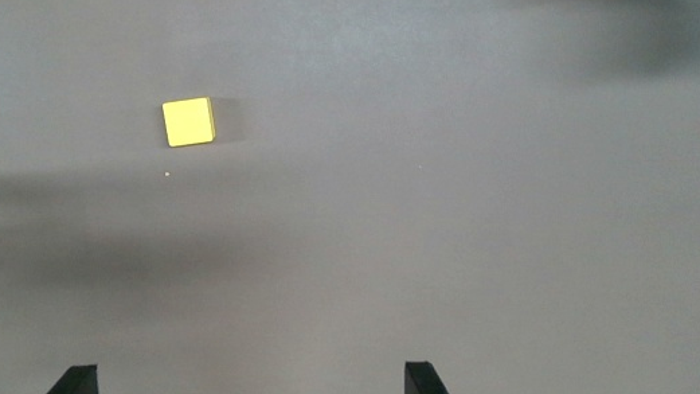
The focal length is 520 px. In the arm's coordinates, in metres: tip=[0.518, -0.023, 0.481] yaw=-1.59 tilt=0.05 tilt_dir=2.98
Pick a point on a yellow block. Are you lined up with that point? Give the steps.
Yellow block: pixel (190, 121)
Spot straight below the gripper: (276, 167)
Error right in the image: about -0.095 m
Error up in the image: about 0.060 m
Image right, in the arm's axes = (cos(yaw), sin(yaw)) = (cos(-1.59), sin(-1.59)) = (-0.019, -1.000)
Image up, in the arm's axes = (-sin(yaw), cos(yaw)) = (1.000, -0.019)
Move = error right * image right + error up * image up = -0.095 * (-0.019, -1.000) + 0.060 * (1.000, -0.019) = (0.062, 0.094) m
Target = tip + move = (0.518, -0.023) + (0.062, 0.094) = (0.580, 0.071) m
Length of the move = sqrt(0.062^2 + 0.094^2) = 0.113 m
Lined up (within 0.02 m)? 0.113 >= 0.02, so no
